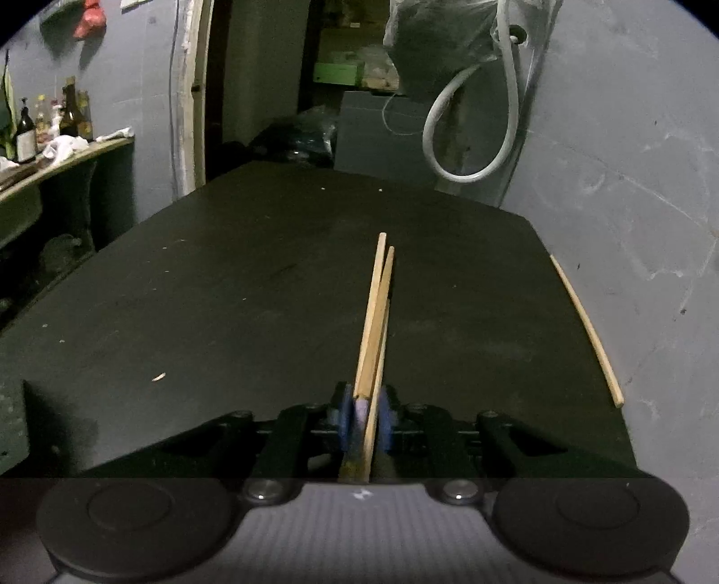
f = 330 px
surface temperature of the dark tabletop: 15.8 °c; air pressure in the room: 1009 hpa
Which is the far one, the point at x=331, y=31 or the black table at x=225, y=292? point at x=331, y=31
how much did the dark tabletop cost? i can't tell the price from a photo.
How far apart are the black table at x=225, y=292 and the point at x=512, y=359 in real space, point to point? Answer in centimetres. Leave out the unit. 21.4
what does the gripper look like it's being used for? it seems to be picking up and gathering wooden sticks that look like chopsticks.
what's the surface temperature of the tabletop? the tabletop's surface is at 15.8 °c.
Quick check: how far is the grey hose at x=512, y=112 from the point at x=274, y=74? Answer in centimetres. Leave out the unit. 168.4
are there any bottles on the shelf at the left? yes, there are a few
